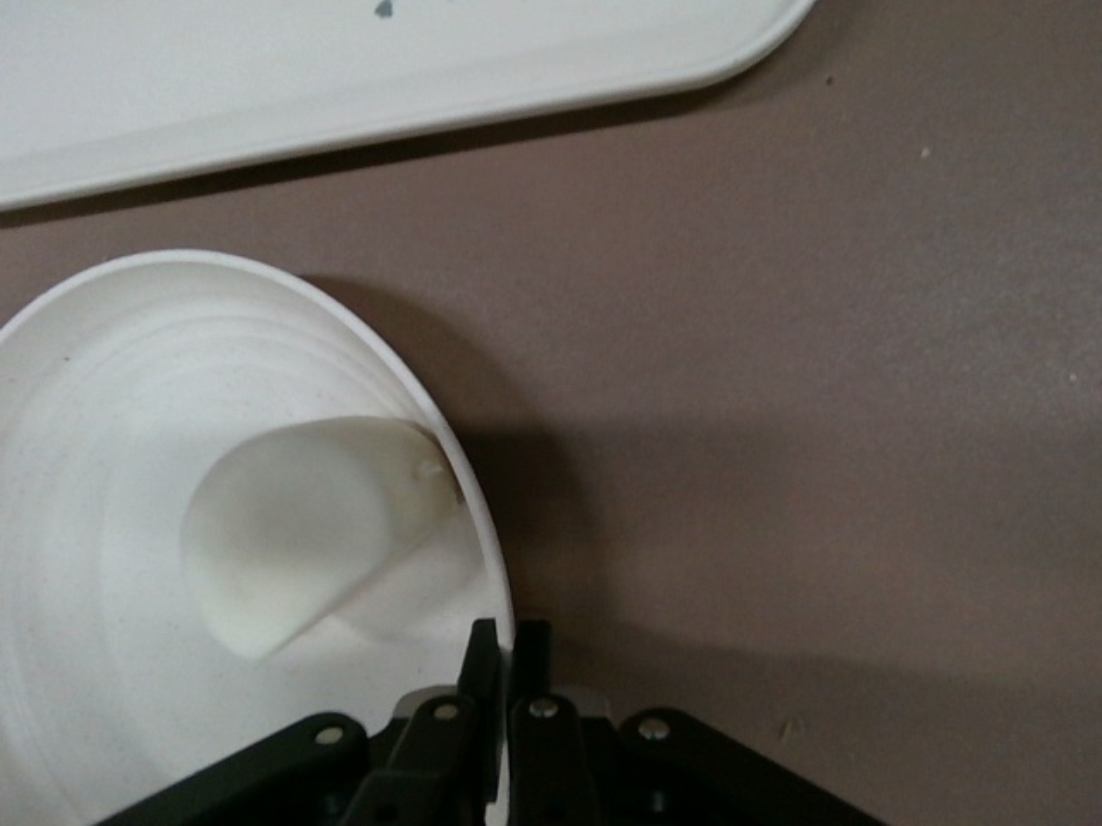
Which way should the wrist camera pan, left or right, to push the plate at (102, 517) out of the image soonest? Answer: right
If you pull the plate at (102, 517) toward the centre of the photo, on which side of it are you, right or left? Answer: right
